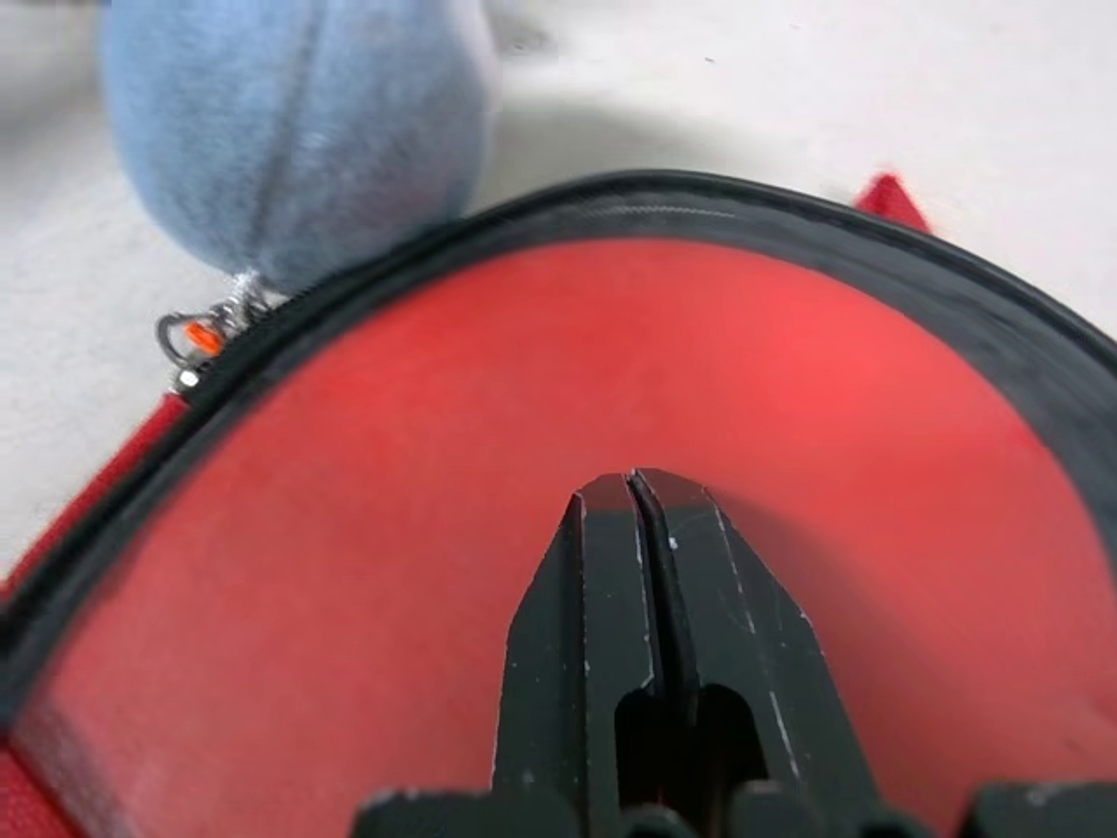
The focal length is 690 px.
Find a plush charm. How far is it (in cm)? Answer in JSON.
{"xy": [297, 135], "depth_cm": 10.6}
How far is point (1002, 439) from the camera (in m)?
0.10
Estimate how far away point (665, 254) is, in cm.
13.1
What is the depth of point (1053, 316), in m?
0.11
